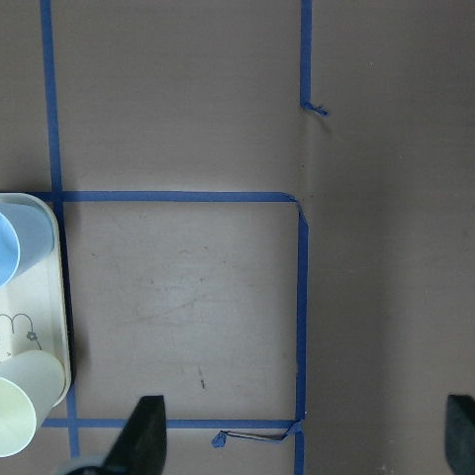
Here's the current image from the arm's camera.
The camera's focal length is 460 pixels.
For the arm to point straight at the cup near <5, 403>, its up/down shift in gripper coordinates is 14 cm down.
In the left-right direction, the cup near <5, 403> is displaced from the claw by 28 cm to the left.
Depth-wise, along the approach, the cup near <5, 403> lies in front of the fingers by 28 cm.
